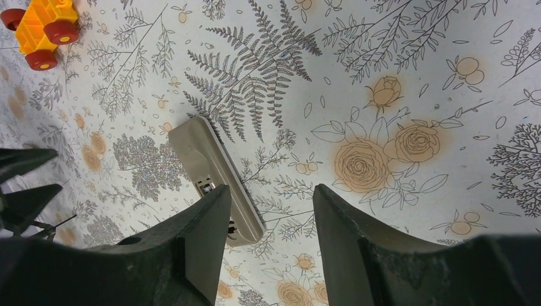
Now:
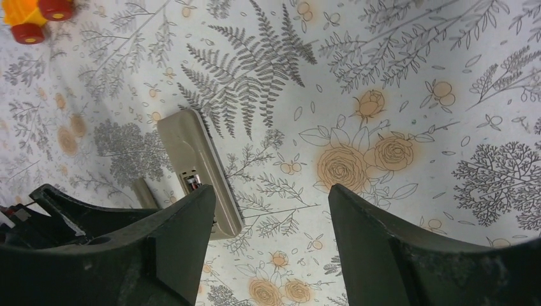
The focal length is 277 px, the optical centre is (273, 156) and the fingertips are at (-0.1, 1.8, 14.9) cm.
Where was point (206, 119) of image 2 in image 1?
[215, 125]
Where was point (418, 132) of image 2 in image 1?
[443, 118]
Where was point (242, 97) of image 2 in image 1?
[248, 99]
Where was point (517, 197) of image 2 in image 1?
out of view
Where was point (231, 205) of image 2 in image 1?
[249, 210]
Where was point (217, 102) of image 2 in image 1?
[224, 106]
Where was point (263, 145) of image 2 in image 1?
[276, 146]
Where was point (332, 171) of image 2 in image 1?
[351, 168]
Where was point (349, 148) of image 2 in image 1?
[366, 141]
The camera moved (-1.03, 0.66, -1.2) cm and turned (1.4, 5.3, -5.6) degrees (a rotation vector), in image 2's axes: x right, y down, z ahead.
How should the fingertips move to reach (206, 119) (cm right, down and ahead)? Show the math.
Same point in image 1: (215, 125)
Lens distortion: small
Without the rotation = (215, 125) rotated by (-1.4, -5.3, 5.6) degrees = (191, 124)
Disparity in x = 191 - 206 = -15 px
Pixels from centre = 191 - 273 = -82 px
Depth = (focal length * move right - pixels from centre * move ahead) / disparity = (277 * (-1.03) - (-82) * (-1.2)) / (-15) = (-285.31 - 98.4) / (-15) = -383.71 / (-15) = 25.6 cm
Right of the camera = (x - centre x) * depth / focal length = (206 - 273) * 25.6 / 277 = -6.2 cm
Down from the camera = (y - centre y) * depth / focal length = (119 - 156) * 25.6 / 277 = -3.4 cm
Offset = (right, down, depth) - fingertips = (-6.2, -3.4, 25.6) - (-0.1, 1.8, 14.9) = (-6.1, -5.2, 10.7) cm
Between the fingers? no
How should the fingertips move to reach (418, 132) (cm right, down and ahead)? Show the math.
Same point in image 1: (443, 118)
Lens distortion: small
Without the rotation = (443, 118) rotated by (-1.4, -5.3, 5.6) degrees = (412, 141)
Disparity in y = 141 - 132 = 9 px, too small to triangulate
Depth by eye ≈ 19.0 cm
Right of the camera = (x - centre x) * depth / focal length = (418 - 273) * 19.0 / 277 = 9.9 cm
Down from the camera = (y - centre y) * depth / focal length = (132 - 156) * 19.0 / 277 = -1.6 cm
Offset = (right, down, depth) - fingertips = (9.9, -1.6, 19.0) - (-0.1, 1.8, 14.9) = (10.0, -3.4, 4.1) cm
Between the fingers? no
